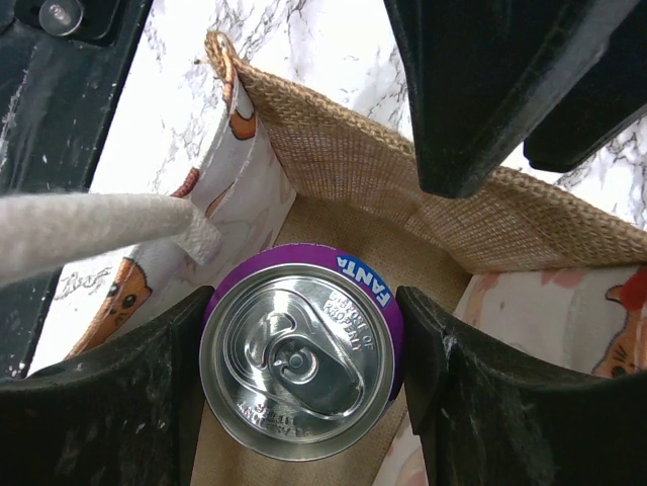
> Identify the one closer to the camera: the point at x=560, y=238 or the point at x=467, y=74.
That's the point at x=467, y=74.
> Between the purple Fanta can @ x=301, y=362 and the point at x=350, y=452, what's closest to the camera?
It's the purple Fanta can @ x=301, y=362.
> Compute the depth of the point at x=223, y=146 in camera coordinates. Measure in cm.
It's roughly 11.1 cm from the lens.
> From the camera's point of view, is the point at x=493, y=212 more than 9 cm away? True or false?
True.
> Estimate the distance between the camera and the point at x=334, y=93. Measure in cm.
I'd estimate 25.8 cm.
> what is distance between the purple Fanta can @ x=301, y=362 and the point at x=467, y=74
Measure in cm.
Around 7.9 cm.
